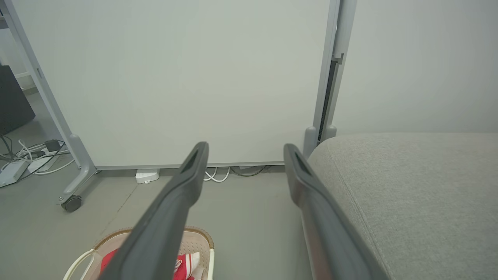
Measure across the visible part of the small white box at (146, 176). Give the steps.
Real size ≈ 9.9 cm
Edge pixels: (135, 176), (158, 176)
Apparent size = 158 - 135 = 23 px
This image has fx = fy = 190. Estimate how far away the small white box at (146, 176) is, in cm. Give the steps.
Distance = focal length × real size / apparent size = 190 × 9.9 / 23 = 81.8 cm
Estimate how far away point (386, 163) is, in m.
0.338
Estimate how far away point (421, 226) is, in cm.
22.8
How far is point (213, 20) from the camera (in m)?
0.549
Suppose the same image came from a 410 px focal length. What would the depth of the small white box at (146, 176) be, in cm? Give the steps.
Distance = focal length × real size / apparent size = 410 × 9.9 / 23 = 176.5 cm
